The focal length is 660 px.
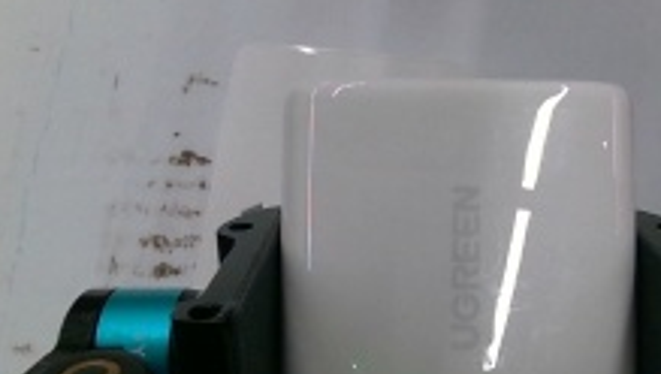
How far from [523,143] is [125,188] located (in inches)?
8.56

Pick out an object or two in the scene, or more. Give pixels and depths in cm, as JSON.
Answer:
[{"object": "white charger block", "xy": [454, 288], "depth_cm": 7.5}]

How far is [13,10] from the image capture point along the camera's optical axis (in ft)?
0.976

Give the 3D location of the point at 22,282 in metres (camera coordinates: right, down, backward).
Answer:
(-0.118, 0.037, -0.261)

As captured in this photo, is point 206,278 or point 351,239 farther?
point 206,278

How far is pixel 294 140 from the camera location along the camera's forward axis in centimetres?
8.1

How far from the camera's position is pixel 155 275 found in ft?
0.839

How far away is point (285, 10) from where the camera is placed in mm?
283

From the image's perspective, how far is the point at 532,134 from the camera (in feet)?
0.253

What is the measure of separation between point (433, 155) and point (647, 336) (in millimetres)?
33

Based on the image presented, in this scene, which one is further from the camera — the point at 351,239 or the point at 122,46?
the point at 122,46

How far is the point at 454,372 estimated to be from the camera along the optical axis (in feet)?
0.246

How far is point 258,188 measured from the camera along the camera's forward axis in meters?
0.231

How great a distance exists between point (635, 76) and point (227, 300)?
0.241 meters

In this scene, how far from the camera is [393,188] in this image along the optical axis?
7.7cm

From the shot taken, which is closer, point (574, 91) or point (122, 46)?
point (574, 91)

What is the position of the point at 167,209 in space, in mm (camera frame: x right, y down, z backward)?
(-63, 10, -263)

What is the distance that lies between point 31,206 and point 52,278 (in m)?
0.031
